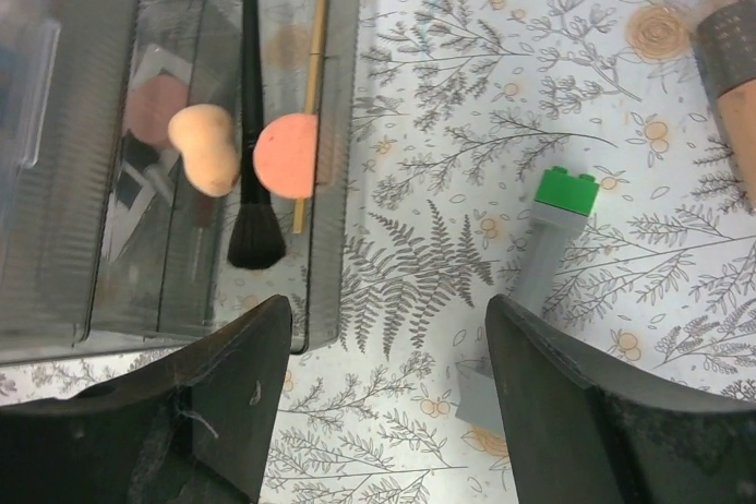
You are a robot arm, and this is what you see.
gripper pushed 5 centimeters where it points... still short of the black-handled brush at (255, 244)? yes
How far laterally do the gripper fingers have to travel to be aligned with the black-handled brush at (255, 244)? 3 inches left
